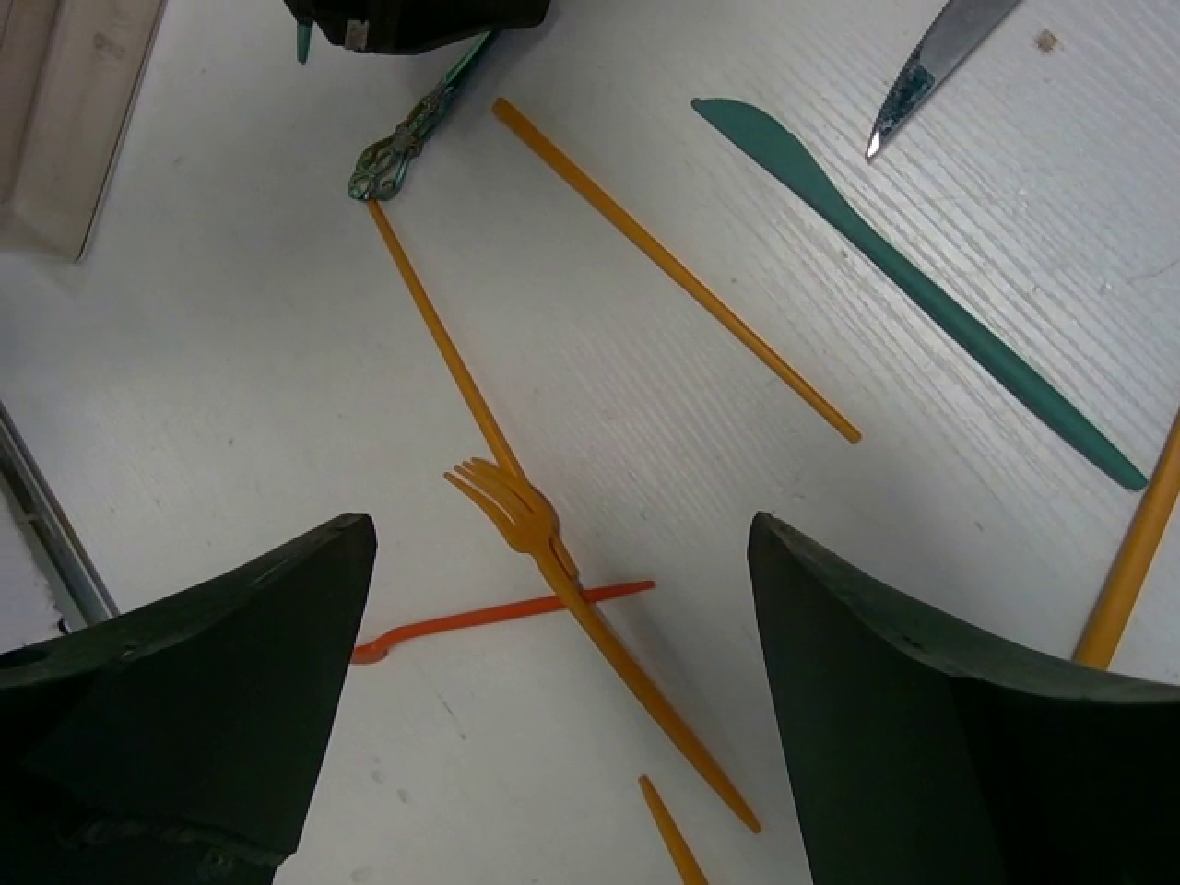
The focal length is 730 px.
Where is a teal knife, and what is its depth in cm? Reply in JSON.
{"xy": [740, 120], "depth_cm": 25.0}
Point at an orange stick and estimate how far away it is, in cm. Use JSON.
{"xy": [506, 111], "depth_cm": 28.2}
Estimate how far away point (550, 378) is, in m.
0.286
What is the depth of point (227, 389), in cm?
35.7
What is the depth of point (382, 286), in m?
0.315
